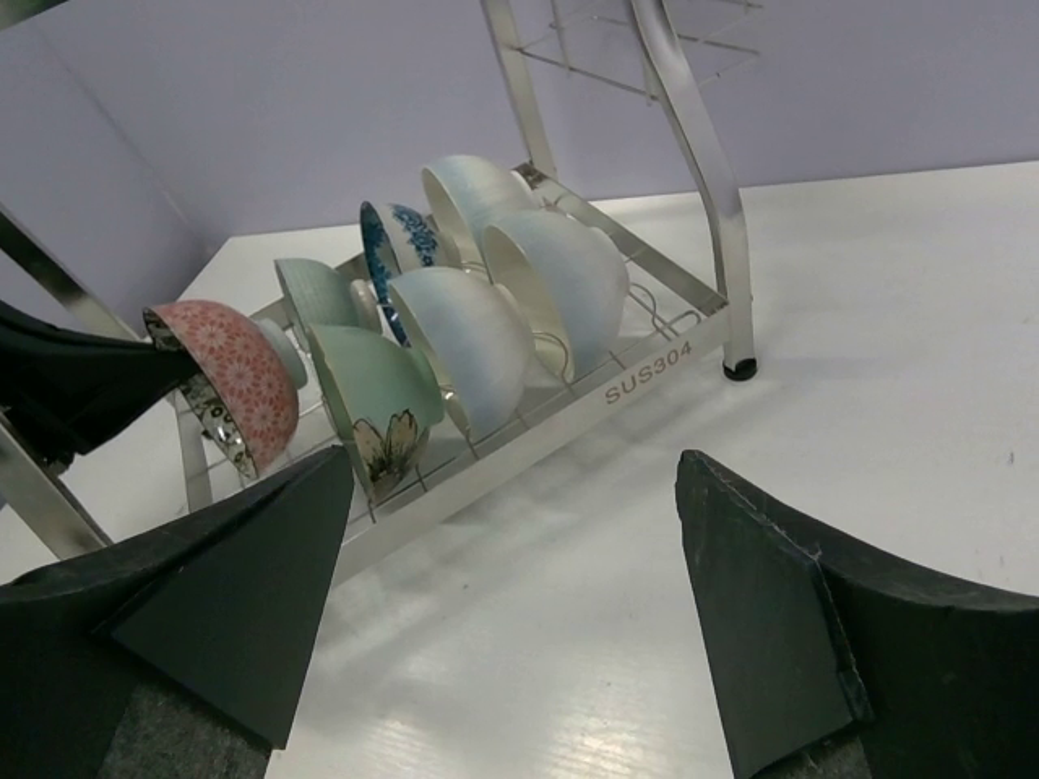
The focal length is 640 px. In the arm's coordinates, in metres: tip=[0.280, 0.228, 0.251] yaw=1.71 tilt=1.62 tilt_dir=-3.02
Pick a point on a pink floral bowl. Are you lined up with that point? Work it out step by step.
Pink floral bowl: pixel (244, 398)
Going straight down, the gripper lands at: (673, 739)
Gap right in the image: about -0.185 m
Gap up in the image: about 0.139 m
Image right, in the arm's axes = (cos(yaw), sin(yaw)) = (cos(1.71), sin(1.71)) = (-0.139, 0.990)
Image up, in the arm's axes = (-sin(yaw), cos(yaw)) = (-0.990, -0.139)
Move = gap right * image right + gap up * image up = -0.185 * (-0.139, 0.990) + 0.139 * (-0.990, -0.139) = (-0.112, -0.202) m
Target = tip + move = (0.280, 0.228) + (-0.112, -0.202) = (0.168, 0.026) m
Length of the move = sqrt((-0.112)^2 + (-0.202)^2) = 0.231 m
Lined up (within 0.02 m)? 0.231 >= 0.02, so no
